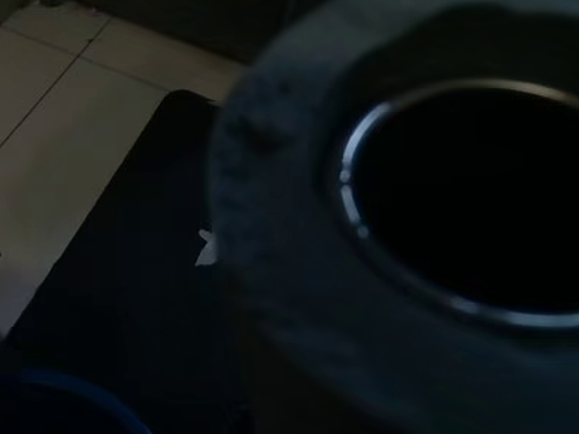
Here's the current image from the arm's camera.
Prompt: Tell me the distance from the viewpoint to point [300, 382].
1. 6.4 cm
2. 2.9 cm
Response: 1

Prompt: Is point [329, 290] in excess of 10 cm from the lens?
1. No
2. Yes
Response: 1

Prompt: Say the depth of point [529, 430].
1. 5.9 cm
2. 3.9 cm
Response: 1

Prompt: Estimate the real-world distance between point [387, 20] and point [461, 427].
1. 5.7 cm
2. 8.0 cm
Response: 1

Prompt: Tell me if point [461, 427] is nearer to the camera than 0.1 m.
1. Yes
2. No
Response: 1

